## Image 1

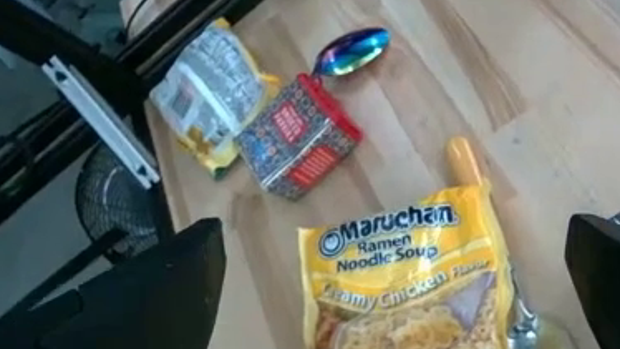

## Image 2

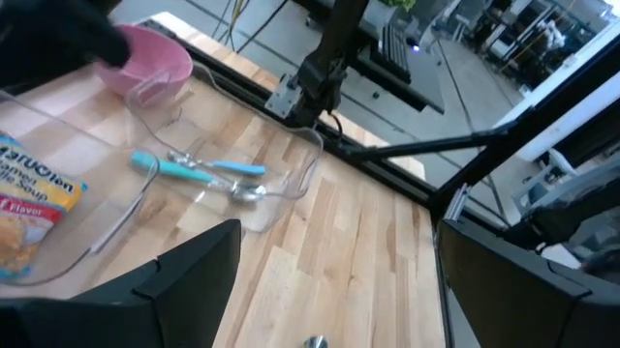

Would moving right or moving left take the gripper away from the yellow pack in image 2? right
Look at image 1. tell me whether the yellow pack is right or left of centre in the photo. right
